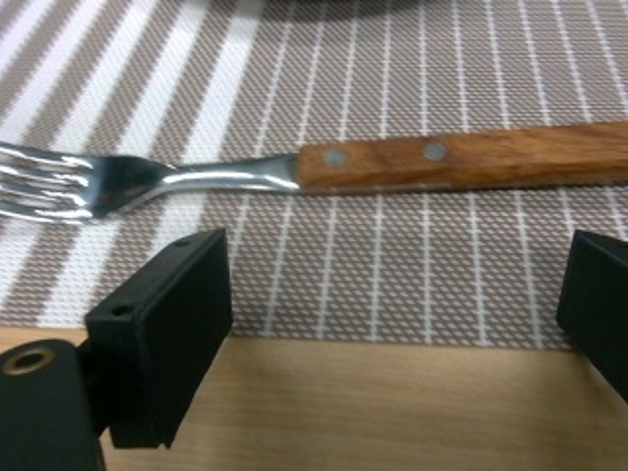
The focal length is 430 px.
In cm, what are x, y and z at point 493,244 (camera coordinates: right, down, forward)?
(4.6, 0.2, 10.6)

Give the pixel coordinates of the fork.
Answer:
(311, 167)

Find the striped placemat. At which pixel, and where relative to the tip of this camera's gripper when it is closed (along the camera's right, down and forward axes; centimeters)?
[409, 285], offset (0.5, 0.6, -0.7)

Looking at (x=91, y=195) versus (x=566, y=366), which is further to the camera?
(x=91, y=195)

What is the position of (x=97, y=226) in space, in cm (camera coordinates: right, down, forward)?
(-6.1, -0.3, 12.6)

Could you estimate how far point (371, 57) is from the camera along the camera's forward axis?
147 mm

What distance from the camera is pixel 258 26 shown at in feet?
0.538

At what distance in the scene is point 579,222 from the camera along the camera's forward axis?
106 millimetres

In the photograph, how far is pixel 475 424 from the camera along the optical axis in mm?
87

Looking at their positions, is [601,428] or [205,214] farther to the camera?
[205,214]

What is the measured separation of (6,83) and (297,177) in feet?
0.402

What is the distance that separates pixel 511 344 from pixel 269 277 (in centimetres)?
6.0

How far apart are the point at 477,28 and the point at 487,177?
2.95 inches

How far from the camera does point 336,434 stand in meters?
0.090

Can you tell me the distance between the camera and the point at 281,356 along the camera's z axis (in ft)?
0.327

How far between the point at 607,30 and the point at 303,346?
0.150m

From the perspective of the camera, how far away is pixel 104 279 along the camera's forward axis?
117mm

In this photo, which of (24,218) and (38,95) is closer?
(24,218)

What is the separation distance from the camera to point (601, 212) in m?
0.106
